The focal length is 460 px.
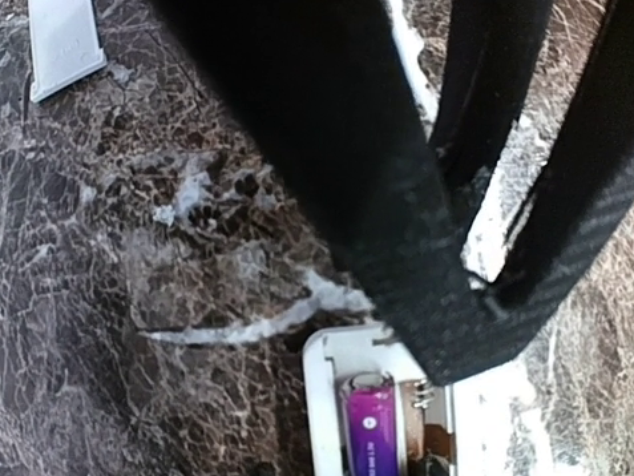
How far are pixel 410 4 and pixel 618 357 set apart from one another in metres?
0.117

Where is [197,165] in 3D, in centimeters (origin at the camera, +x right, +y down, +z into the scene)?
(-3.1, -1.9, 11.5)

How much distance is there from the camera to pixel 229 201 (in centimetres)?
11.3

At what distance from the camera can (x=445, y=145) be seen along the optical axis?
7.0cm

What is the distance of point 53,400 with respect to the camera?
0.353 ft

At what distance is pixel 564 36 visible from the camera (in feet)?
0.384

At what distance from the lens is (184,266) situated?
111 millimetres

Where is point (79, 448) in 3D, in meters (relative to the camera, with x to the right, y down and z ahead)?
(-0.066, 0.058, 0.106)

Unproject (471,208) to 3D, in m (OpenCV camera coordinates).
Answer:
(0.025, -0.005, 0.071)

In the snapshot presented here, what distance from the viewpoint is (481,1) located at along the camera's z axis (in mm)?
60

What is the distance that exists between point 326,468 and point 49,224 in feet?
0.318

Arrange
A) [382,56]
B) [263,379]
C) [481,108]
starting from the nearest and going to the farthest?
1. [382,56]
2. [481,108]
3. [263,379]

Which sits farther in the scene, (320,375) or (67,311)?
(67,311)

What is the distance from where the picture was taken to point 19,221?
11.5 cm

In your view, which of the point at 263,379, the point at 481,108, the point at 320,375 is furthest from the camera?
the point at 263,379

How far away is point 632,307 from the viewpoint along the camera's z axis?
10.6 cm

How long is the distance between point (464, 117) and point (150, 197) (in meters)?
0.082

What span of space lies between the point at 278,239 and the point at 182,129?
4.0 cm

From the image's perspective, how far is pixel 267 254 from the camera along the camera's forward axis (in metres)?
0.111

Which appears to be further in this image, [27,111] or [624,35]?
[27,111]

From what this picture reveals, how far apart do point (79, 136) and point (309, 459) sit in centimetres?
10.8

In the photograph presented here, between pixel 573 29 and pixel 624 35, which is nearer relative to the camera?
pixel 624 35
